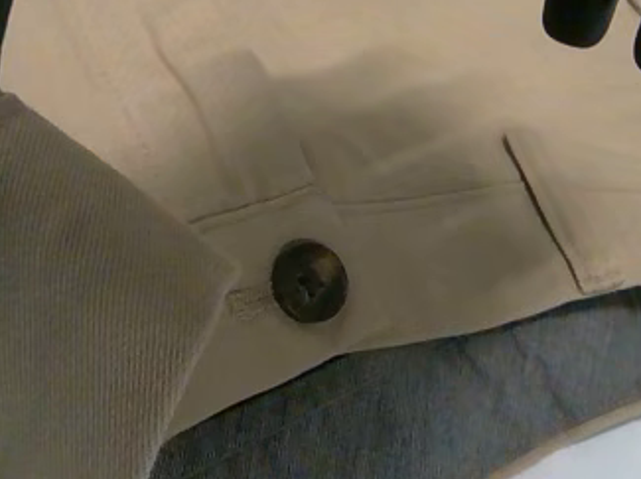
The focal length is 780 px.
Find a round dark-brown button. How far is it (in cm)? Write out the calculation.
Location: (308, 274)
Endpoints: (309, 241), (309, 322)
Span in the image = 322 - 241 = 81 px
Actual span ≈ 2.0 cm
Distance from the camera = focal length · actual span / span in the image = 780 · 2.0 / 81 = 19.3 cm
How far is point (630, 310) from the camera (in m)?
0.233
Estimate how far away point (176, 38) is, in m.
0.215
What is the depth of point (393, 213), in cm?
21.4
